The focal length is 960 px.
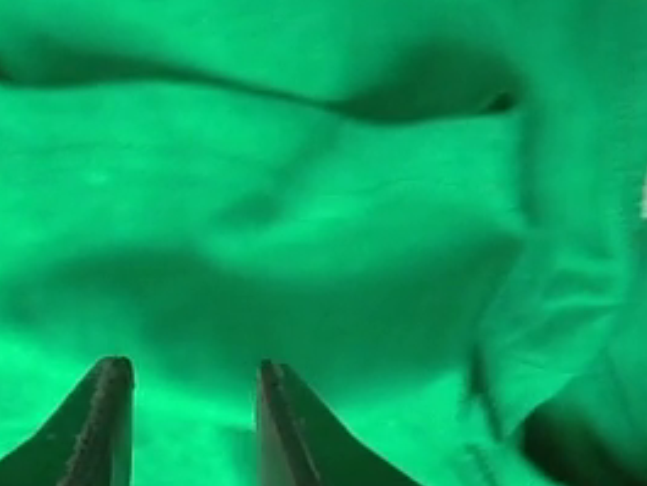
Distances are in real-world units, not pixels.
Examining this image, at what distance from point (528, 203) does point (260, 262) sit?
0.188 ft

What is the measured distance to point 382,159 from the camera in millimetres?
183

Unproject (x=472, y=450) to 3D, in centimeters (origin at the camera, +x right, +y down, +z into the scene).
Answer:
(3.6, 5.1, 24.1)

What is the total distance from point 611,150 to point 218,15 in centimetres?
7.6

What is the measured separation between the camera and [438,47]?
6.85 inches

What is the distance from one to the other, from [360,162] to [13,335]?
0.311ft

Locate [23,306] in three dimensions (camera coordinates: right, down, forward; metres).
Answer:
(-0.071, 0.015, 0.218)

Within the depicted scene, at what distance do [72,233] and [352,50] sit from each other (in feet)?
0.255

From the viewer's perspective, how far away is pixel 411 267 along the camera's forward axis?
20.0 centimetres

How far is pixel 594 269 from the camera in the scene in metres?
0.192

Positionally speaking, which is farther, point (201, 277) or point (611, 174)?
point (201, 277)

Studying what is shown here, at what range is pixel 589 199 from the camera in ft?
0.601

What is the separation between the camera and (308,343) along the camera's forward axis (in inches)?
8.21

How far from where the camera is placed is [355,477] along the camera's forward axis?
9.7 centimetres

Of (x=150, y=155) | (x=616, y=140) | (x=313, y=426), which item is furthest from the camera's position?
(x=150, y=155)

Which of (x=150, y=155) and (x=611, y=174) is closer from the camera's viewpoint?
(x=611, y=174)

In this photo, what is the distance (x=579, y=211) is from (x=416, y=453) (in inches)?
3.40

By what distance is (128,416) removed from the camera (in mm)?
129

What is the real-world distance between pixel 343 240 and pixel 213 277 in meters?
0.031

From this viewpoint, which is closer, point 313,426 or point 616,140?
point 313,426

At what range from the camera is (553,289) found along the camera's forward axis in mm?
201

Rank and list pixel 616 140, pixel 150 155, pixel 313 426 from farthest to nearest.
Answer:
pixel 150 155 → pixel 616 140 → pixel 313 426

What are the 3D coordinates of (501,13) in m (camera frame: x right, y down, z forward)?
(0.029, -0.038, 0.163)
